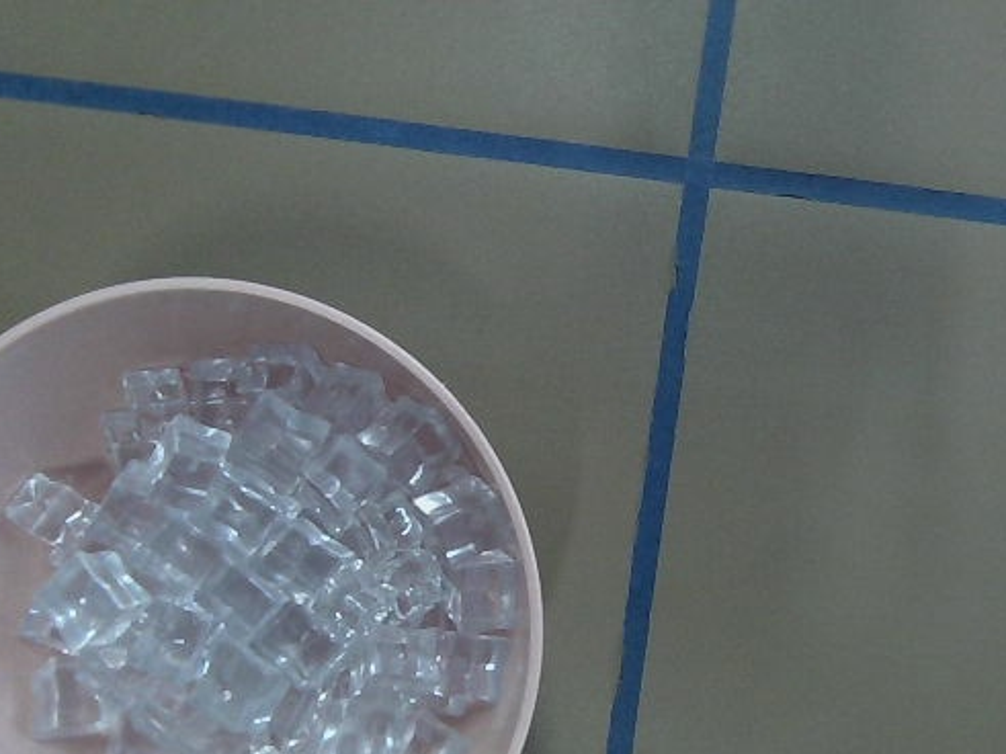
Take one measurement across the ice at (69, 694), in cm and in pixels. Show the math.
True size ≈ 2.7 cm
Endpoints: (66, 659), (73, 737)
Size in pixels = √((73 - 66)² + (737 - 659)²) = 78 px
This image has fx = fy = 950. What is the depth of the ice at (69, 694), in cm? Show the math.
Distance from the camera = focal length · true size / size in pixels = 950 · 2.7 / 78 = 32.9 cm
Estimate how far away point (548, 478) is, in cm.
36.6
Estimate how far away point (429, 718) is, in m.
0.321
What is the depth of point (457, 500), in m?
0.313
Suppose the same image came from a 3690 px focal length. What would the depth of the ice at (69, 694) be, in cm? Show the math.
Distance from the camera = focal length · true size / size in pixels = 3690 · 2.7 / 78 = 127.7 cm
